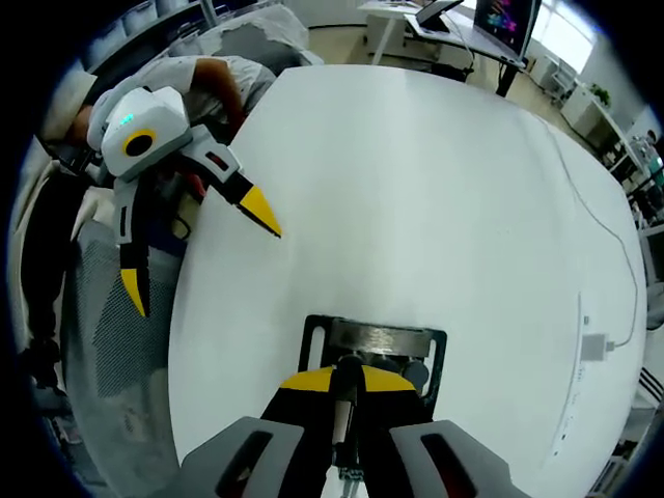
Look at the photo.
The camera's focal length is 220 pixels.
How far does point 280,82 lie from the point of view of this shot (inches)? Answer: 12.9 in.
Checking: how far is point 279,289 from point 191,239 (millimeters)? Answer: 151 mm.
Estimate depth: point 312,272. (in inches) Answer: 8.6 in.
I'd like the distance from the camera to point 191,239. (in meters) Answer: 0.240 m.
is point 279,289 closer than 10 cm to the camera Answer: No.
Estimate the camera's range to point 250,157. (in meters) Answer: 0.267 m.
